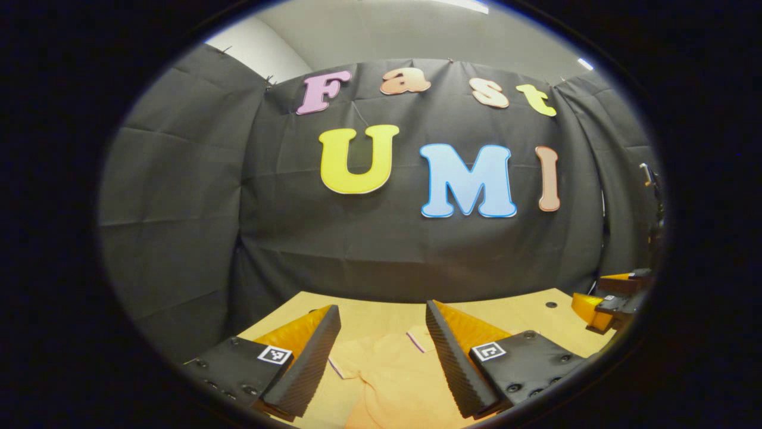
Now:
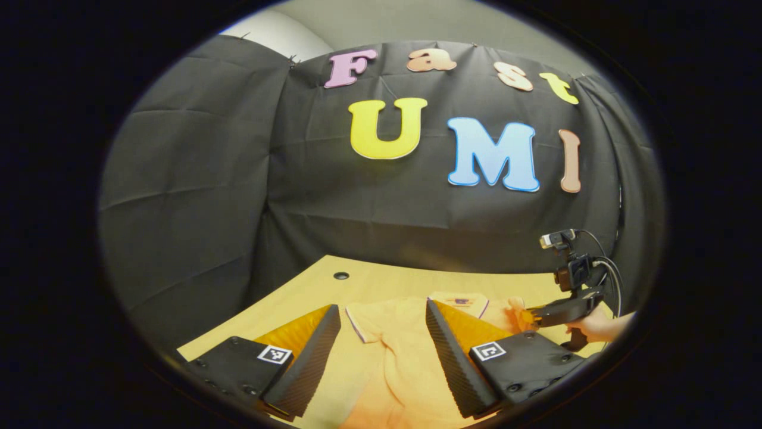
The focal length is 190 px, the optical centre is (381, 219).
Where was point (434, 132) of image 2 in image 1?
[407, 162]
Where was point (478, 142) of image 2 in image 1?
[452, 170]
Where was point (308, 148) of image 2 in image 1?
[279, 181]
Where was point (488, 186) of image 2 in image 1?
[463, 216]
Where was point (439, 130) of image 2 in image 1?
[411, 159]
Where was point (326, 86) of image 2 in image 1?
[298, 112]
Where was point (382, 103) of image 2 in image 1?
[353, 132]
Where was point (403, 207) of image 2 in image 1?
[376, 242]
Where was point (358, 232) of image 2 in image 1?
[331, 268]
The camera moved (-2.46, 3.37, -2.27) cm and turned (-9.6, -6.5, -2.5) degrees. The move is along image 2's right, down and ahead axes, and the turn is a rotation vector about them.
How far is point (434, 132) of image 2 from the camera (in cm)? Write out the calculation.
In image 1: (407, 162)
Lens distortion: too large to triangulate
Depth by eye ~ 66.6 cm
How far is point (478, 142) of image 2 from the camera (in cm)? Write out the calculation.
In image 1: (452, 170)
Lens distortion: too large to triangulate
Depth by eye ~ 61.4 cm
